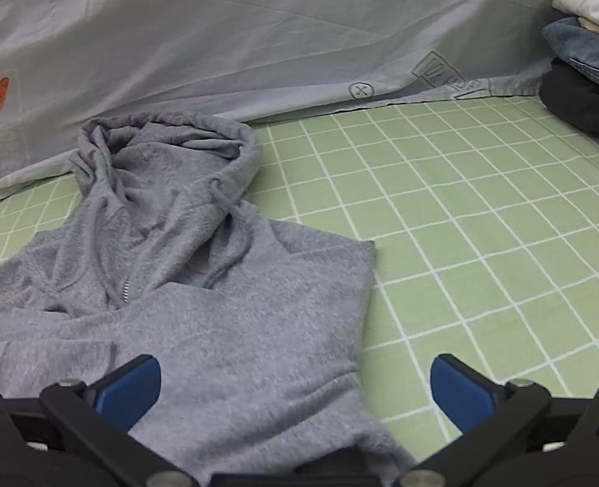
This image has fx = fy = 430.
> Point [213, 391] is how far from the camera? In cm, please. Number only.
21
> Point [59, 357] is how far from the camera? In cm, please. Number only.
23
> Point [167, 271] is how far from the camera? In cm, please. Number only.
28
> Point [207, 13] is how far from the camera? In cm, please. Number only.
42
